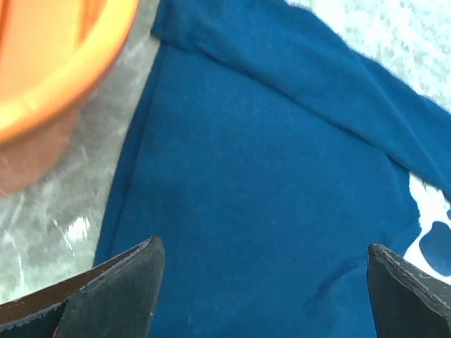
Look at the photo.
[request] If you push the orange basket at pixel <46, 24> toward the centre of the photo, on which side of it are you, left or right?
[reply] left
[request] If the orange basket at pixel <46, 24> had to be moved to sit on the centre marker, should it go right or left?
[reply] right
